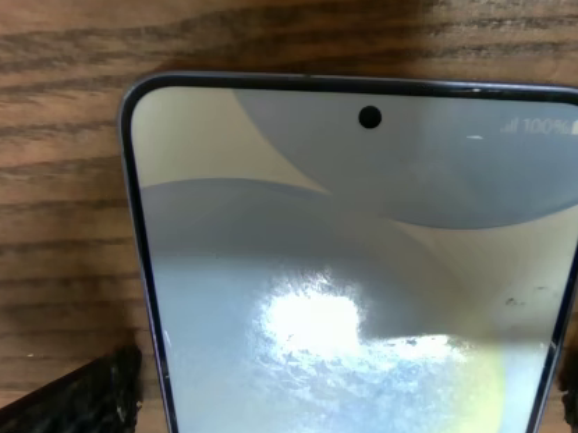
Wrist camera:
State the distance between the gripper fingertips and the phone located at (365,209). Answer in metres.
0.041m away.

